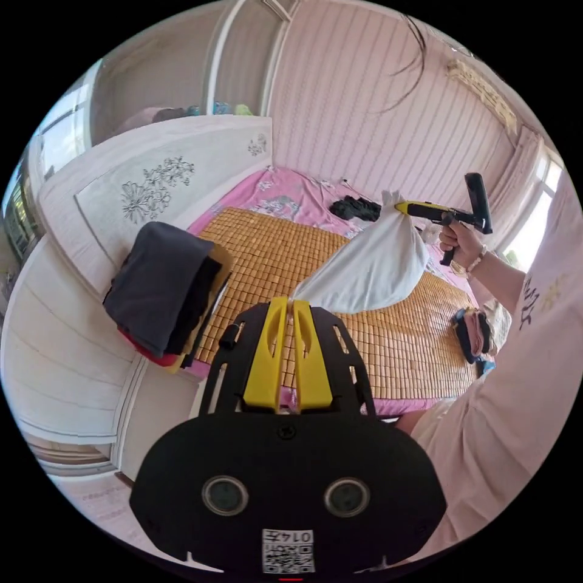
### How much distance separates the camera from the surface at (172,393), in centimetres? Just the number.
85.2

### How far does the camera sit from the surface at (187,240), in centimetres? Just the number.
41.1

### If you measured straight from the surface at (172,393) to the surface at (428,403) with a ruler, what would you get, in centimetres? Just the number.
146.1

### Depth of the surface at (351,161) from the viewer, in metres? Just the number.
1.566

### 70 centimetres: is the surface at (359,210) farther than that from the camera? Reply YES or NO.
YES

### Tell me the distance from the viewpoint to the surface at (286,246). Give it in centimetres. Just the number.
90.4

